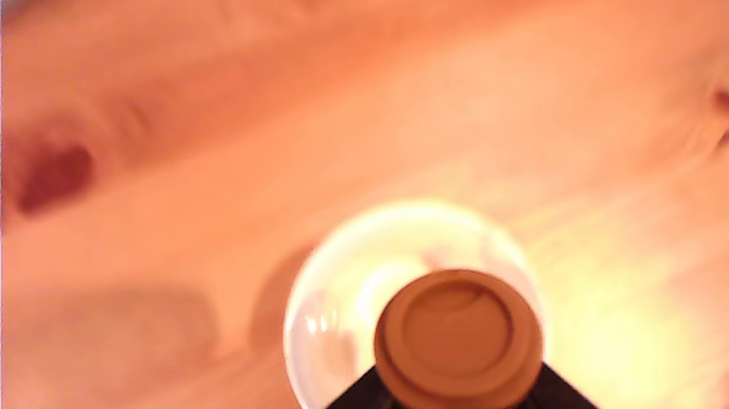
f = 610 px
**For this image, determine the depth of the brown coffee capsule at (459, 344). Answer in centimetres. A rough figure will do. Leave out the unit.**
9

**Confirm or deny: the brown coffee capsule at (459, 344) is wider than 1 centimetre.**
Yes

